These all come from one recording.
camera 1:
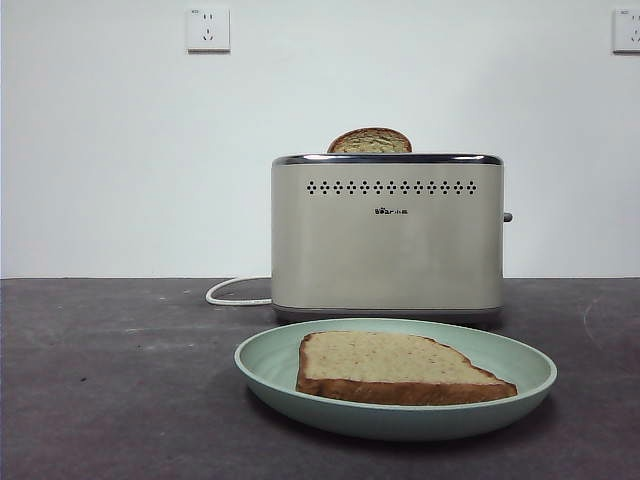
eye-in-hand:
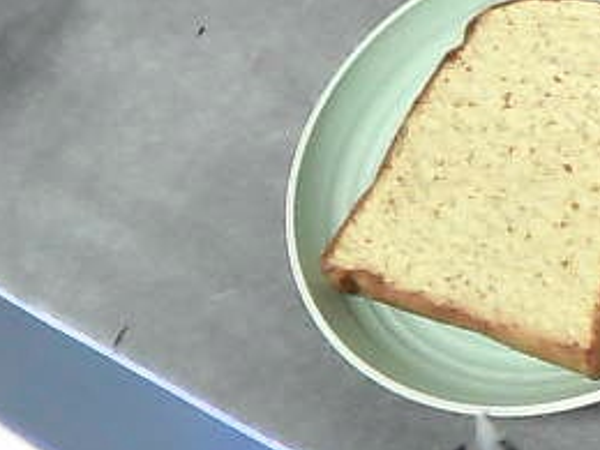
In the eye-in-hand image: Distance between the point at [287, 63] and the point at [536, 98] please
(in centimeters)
approximately 13.8 centimeters

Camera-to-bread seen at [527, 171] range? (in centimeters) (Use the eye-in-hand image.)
approximately 37.5 centimeters

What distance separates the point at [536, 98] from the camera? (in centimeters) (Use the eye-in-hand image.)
approximately 38.8 centimeters

